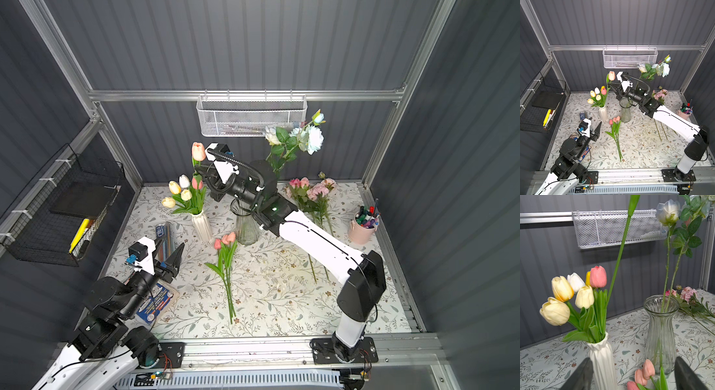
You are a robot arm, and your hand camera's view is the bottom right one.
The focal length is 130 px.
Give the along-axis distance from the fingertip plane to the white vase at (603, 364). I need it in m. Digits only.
0.148
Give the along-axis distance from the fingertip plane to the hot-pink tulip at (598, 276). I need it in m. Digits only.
0.190
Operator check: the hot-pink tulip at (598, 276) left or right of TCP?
left
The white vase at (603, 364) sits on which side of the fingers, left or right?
left
